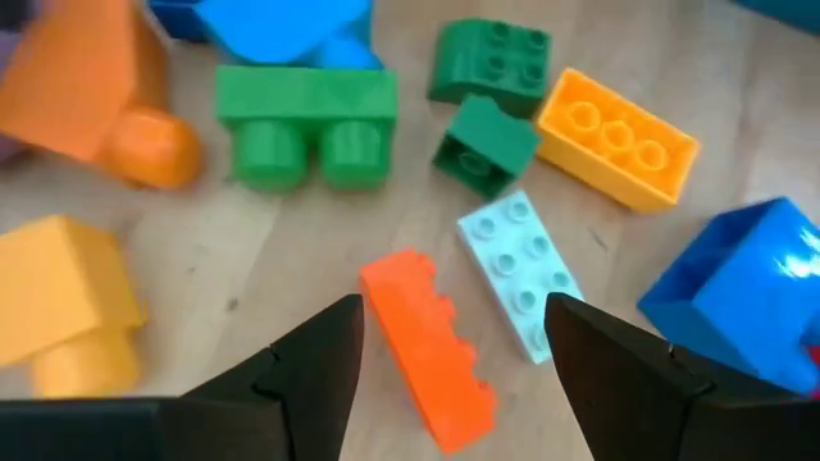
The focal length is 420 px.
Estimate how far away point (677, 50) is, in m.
0.209
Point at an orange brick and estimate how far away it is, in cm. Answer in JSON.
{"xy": [426, 346], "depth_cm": 13.6}
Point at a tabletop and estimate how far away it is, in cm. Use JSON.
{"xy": [258, 258], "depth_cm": 16.5}
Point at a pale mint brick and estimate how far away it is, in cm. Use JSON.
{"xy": [525, 270], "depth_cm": 16.5}
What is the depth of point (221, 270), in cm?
16.2
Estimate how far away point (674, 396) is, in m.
0.060
